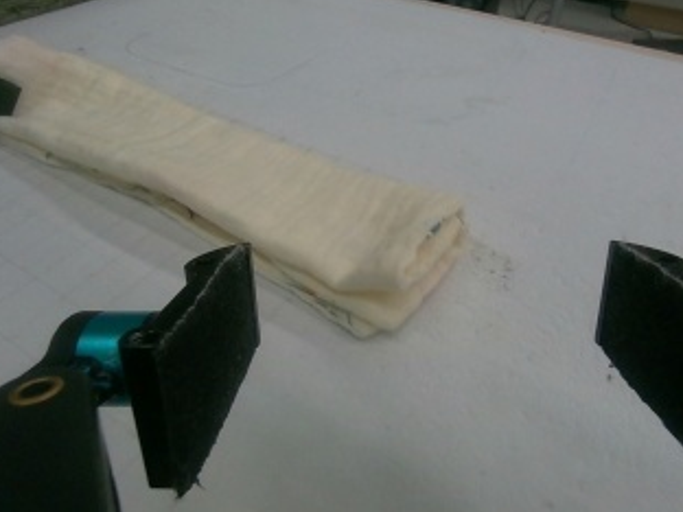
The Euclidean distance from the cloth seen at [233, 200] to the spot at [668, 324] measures 16.9 cm.
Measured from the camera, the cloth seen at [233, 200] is 20.7 cm away.
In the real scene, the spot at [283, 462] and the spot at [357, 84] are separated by 26.2 cm, point to point.
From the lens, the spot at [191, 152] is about 23.8 cm away.
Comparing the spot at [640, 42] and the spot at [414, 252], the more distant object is the spot at [640, 42].
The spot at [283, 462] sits 15.2 cm from the camera.
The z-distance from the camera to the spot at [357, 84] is 33.4 cm.
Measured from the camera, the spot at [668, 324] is 7.6 cm away.
